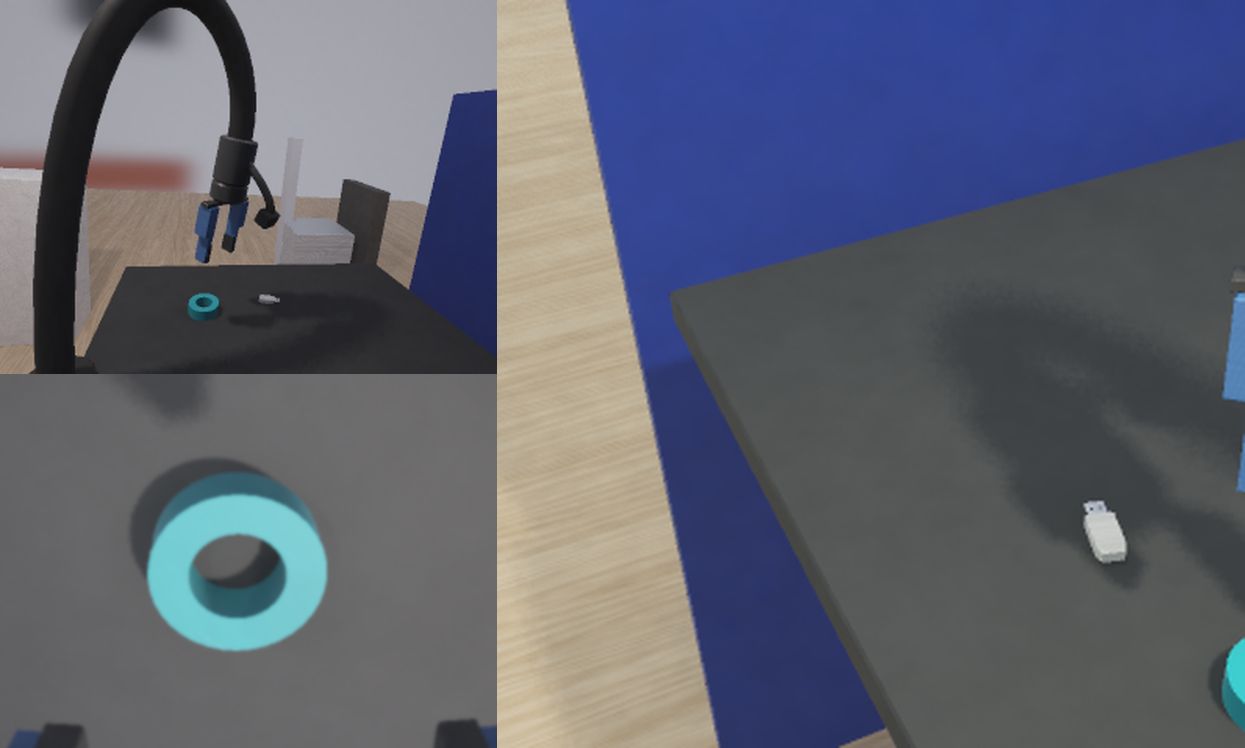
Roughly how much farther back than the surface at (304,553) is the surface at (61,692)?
The front-to-back separation from the surface at (304,553) back to the surface at (61,692) is 4.8 centimeters.

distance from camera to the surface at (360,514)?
The depth of the surface at (360,514) is 22.9 centimeters.

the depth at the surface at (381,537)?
From the viewpoint of this photo, the surface at (381,537) is 23.4 centimeters away.

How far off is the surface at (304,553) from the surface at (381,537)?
The estimated distance from the surface at (304,553) to the surface at (381,537) is 3.6 centimeters.

